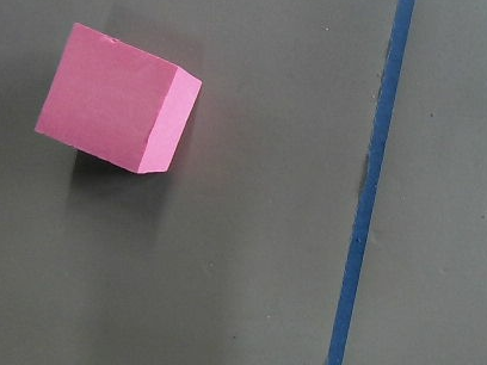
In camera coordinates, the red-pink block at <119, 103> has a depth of 29 centimeters.
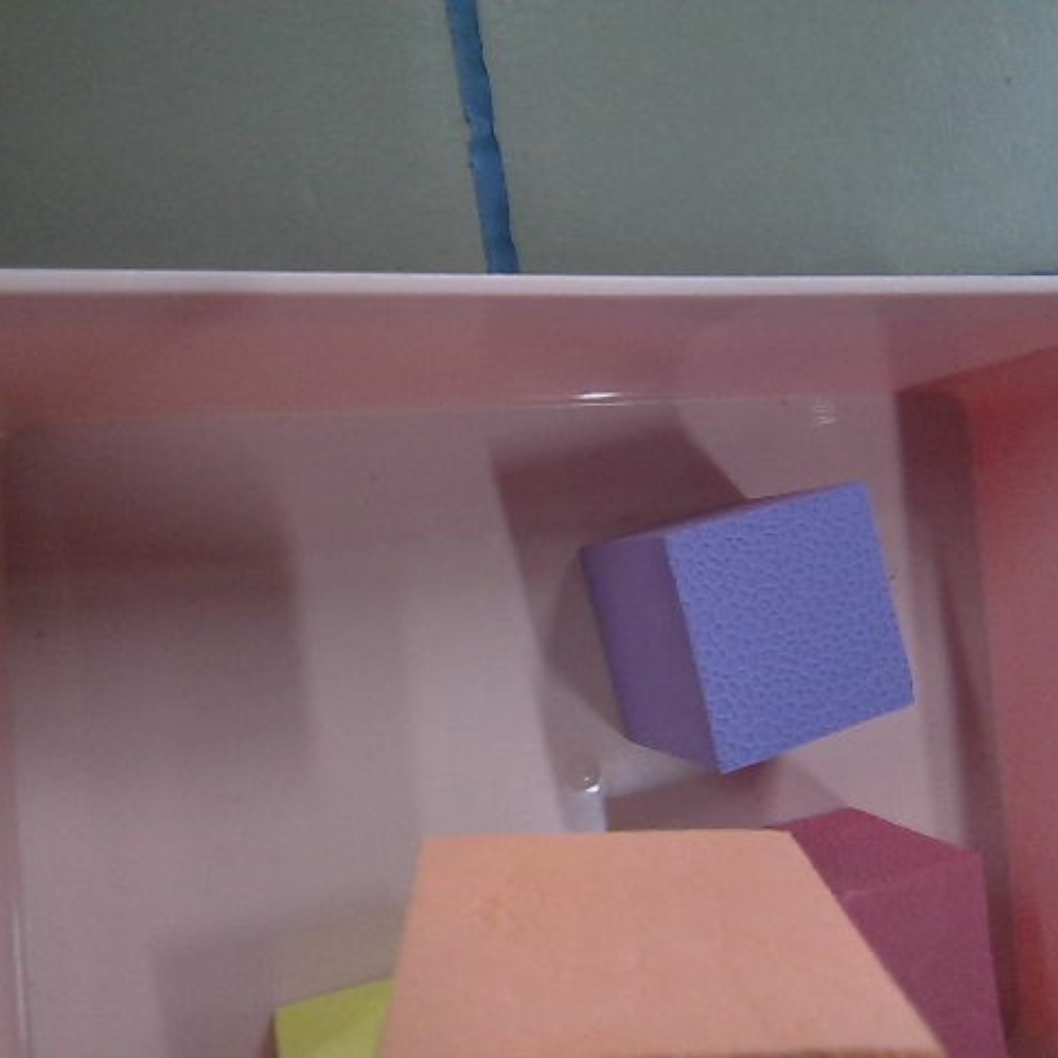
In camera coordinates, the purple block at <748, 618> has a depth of 26 centimeters.
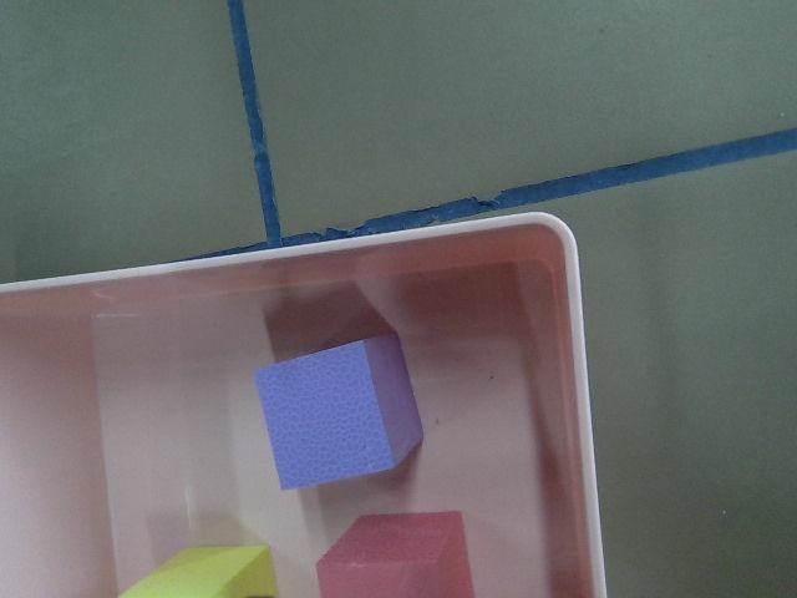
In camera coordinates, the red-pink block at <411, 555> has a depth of 27 centimeters.
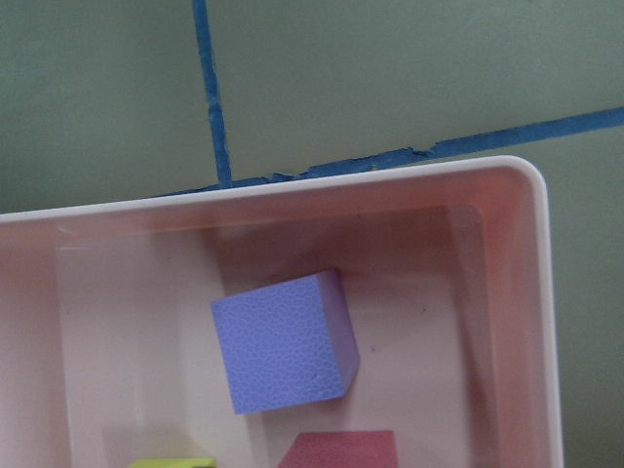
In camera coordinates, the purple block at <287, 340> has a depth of 23 centimeters.
